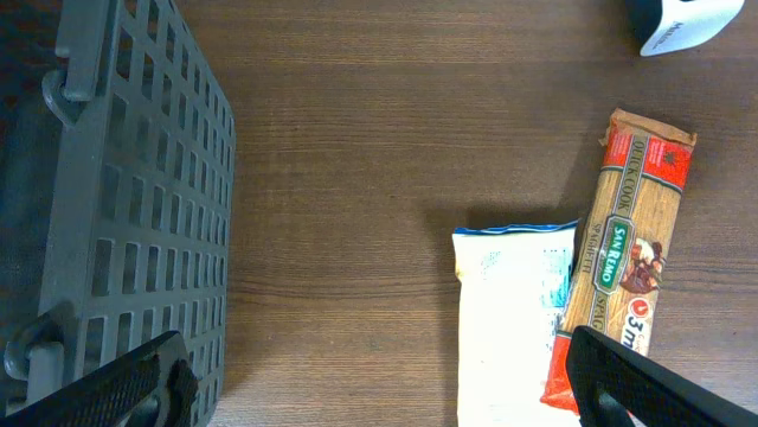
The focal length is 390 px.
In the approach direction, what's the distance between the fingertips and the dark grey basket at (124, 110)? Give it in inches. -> 5.4 inches
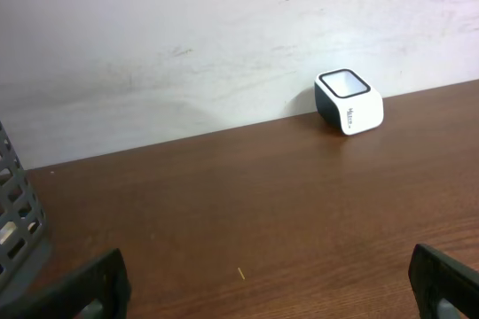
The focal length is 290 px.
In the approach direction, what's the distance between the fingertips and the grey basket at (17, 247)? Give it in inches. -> 7.3 inches
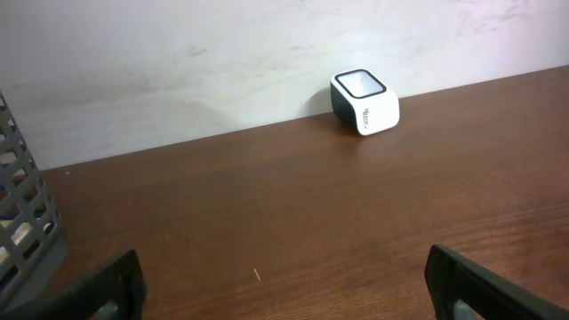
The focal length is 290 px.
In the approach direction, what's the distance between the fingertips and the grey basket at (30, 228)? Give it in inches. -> 7.6 inches
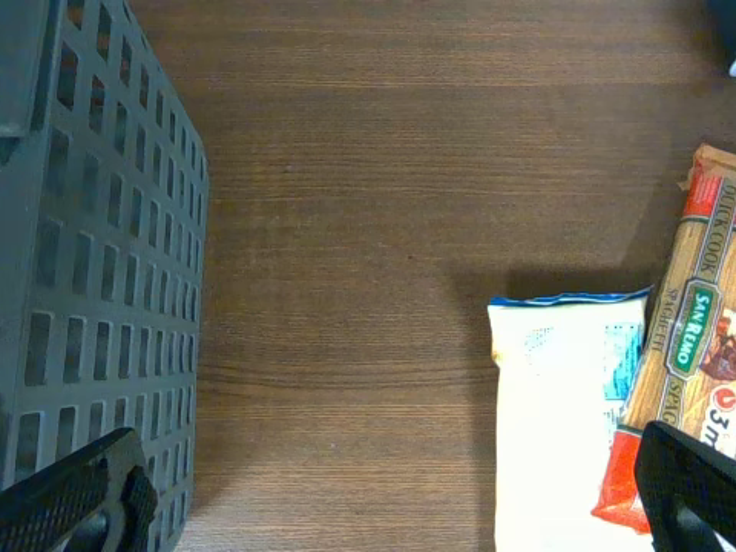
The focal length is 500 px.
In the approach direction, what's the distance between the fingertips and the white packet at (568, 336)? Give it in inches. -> 10.0 inches
